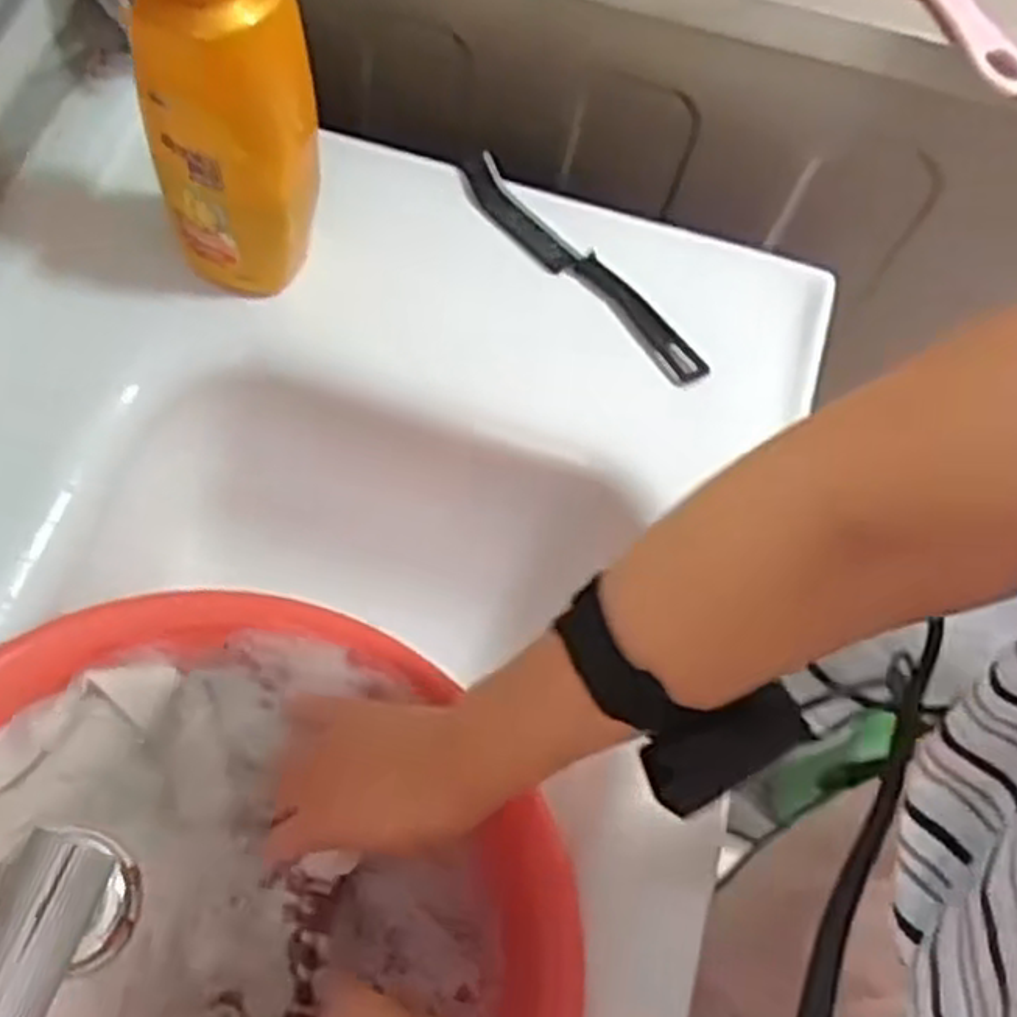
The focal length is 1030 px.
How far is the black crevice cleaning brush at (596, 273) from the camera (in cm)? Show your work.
Edges: (463, 165), (699, 381)
Actual size across the line of sight ≈ 20.0 cm
Size in pixels = sqrt((699 - 463)^2 + (381 - 165)^2) = 320 px
Depth = focal length * actual size / size in pixels = 1030 * 20.0 / 320 = 64.4 cm
